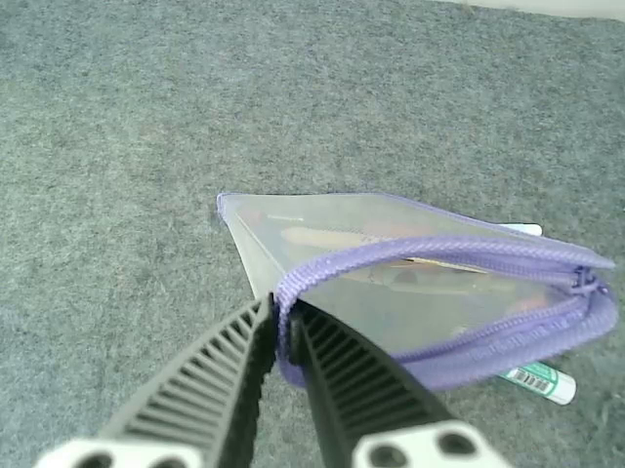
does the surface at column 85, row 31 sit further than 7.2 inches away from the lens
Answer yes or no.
Yes
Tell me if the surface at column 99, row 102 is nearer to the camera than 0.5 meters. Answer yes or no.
Yes
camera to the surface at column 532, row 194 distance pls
Its depth is about 359 millimeters.
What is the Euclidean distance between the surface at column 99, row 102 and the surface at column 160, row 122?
roughly 50 millimeters
